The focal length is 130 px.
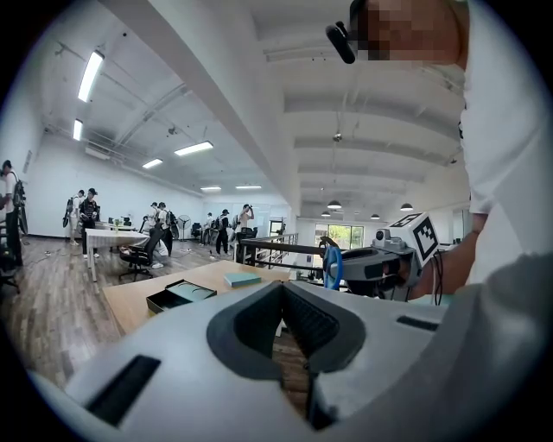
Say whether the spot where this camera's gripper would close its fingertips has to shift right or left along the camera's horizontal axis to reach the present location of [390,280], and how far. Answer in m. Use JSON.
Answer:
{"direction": "right", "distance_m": 0.160}

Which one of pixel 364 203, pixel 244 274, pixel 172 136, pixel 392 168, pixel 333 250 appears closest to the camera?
pixel 333 250

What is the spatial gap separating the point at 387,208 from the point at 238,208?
7290 mm

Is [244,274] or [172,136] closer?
[244,274]

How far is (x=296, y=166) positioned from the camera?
182.03 inches

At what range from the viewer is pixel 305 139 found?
10.983 feet

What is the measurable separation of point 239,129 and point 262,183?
187.99 inches

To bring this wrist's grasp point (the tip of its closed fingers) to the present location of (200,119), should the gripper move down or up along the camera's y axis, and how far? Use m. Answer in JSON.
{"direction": "up", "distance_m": 2.500}

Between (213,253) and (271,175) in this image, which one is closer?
(271,175)

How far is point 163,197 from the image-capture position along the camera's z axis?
4.73 metres

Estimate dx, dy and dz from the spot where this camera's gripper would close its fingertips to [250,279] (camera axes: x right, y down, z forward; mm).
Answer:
(-209, 397, 789)

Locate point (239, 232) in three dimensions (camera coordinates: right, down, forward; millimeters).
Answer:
(-909, 347, 3067)

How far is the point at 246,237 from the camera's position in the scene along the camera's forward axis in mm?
3038

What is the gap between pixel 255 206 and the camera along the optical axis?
5.72 m

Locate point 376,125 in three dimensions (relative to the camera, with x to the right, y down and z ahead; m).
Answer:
(2.389, -2.249, 2.298)

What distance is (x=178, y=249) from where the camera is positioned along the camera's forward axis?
13.207 feet

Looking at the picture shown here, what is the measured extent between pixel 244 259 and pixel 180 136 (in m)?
4.14

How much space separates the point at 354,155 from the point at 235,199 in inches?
201.54

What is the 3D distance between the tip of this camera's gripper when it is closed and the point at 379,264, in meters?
0.14

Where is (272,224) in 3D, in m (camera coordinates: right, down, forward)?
(-0.207, 0.281, 5.536)

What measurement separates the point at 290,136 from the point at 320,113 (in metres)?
1.03

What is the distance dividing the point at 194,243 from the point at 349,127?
7.14 m

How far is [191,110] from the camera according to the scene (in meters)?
2.13

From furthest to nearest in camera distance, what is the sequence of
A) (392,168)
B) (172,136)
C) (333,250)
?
(392,168) → (172,136) → (333,250)

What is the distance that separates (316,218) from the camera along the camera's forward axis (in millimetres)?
5717

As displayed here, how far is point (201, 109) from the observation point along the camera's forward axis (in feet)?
7.13
